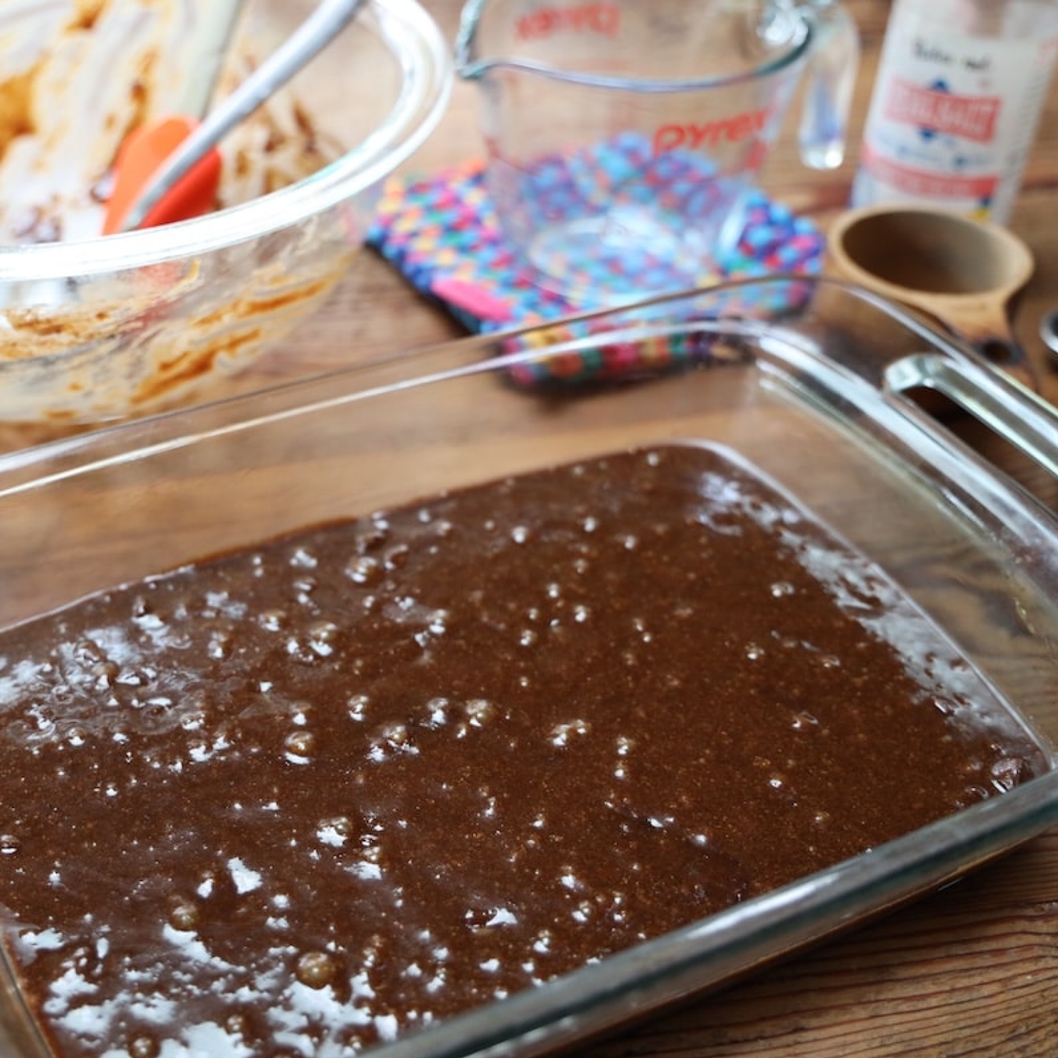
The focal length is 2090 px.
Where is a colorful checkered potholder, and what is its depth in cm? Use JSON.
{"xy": [513, 289], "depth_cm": 70.9}
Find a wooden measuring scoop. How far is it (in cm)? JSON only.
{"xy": [941, 273], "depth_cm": 68.9}
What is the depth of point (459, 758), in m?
0.542
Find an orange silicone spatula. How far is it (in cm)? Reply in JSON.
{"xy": [146, 165], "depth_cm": 67.0}
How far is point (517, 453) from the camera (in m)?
0.624
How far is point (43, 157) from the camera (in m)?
0.699
